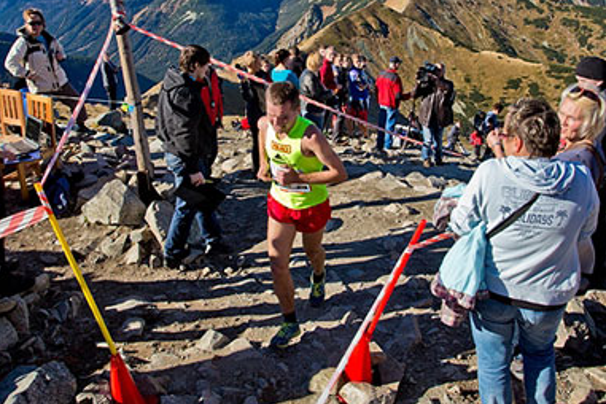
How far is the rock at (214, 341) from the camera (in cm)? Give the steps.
Edge pixels: (197, 341), (229, 341)
Physical size: about 28.8 cm
Size in the image = 229 - 197 = 32 px
Focal length: about 480 px
Depth = focal length * physical size / size in the image = 480 * 28.8 / 32 = 432.0 cm
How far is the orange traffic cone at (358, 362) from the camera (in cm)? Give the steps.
Edge pixels: (364, 335), (364, 383)
Physical size: about 36.7 cm
Size in the image = 383 - 335 = 48 px
Depth = focal length * physical size / size in the image = 480 * 36.7 / 48 = 367.0 cm
